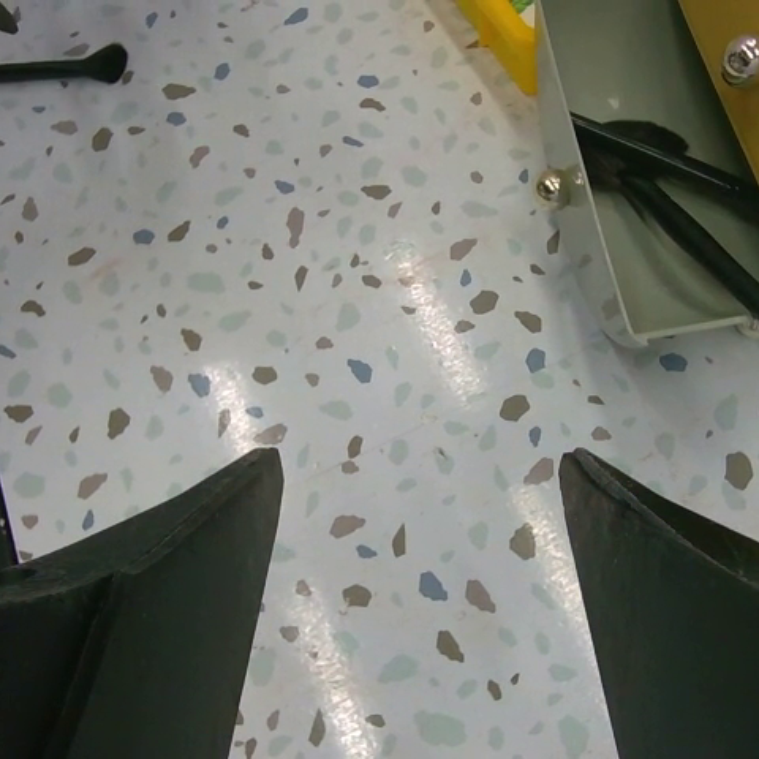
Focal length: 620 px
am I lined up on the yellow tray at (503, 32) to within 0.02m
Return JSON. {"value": false}
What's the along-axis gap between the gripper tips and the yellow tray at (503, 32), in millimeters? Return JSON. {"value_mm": 338}
